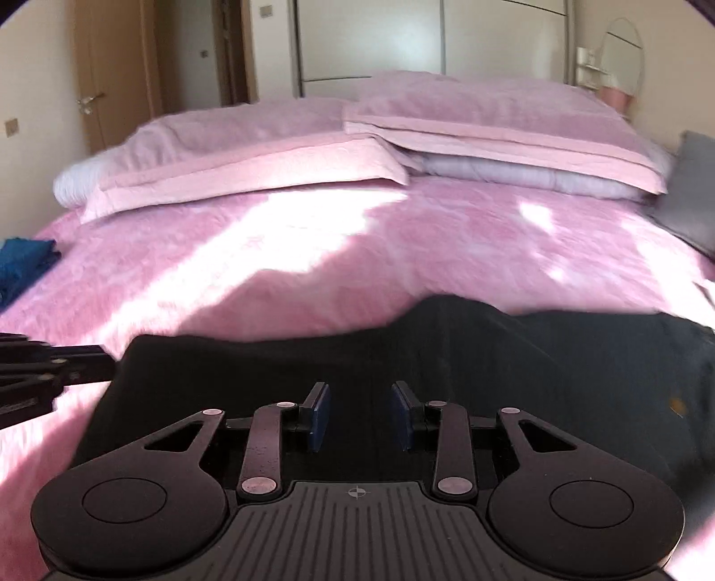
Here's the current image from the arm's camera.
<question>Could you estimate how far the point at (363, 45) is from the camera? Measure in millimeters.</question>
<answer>1503 mm</answer>
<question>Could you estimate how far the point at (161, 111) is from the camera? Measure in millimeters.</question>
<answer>1760 mm</answer>
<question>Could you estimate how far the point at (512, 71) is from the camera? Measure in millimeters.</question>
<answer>1476 mm</answer>
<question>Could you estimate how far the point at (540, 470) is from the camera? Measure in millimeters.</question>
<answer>57 mm</answer>
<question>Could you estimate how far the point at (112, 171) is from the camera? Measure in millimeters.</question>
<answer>548 mm</answer>
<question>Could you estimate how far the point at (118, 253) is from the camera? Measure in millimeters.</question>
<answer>474 mm</answer>
